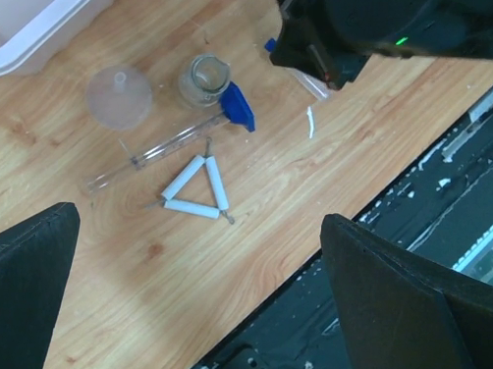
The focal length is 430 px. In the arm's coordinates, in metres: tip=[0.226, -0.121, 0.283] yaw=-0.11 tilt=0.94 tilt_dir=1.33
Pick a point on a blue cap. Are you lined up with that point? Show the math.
Blue cap: pixel (239, 114)
Spot straight below the gripper: (151, 195)
Gap right in the image: about 0.076 m
Gap up in the image: about 0.077 m
Image right, in the arm's axes = (cos(yaw), sin(yaw)) = (cos(-0.11), sin(-0.11)) = (0.994, -0.110)
Image up, in the arm's axes = (-sin(yaw), cos(yaw)) = (0.110, 0.994)
Move = gap right * image right + gap up * image up = 0.076 * (0.994, -0.110) + 0.077 * (0.110, 0.994) = (0.084, 0.068) m
Target = tip + move = (0.226, -0.121) + (0.084, 0.068) = (0.310, -0.053) m
Length of the move = sqrt(0.084^2 + 0.068^2) = 0.108 m
Lined up (within 0.02 m)? 0.108 >= 0.02, so no
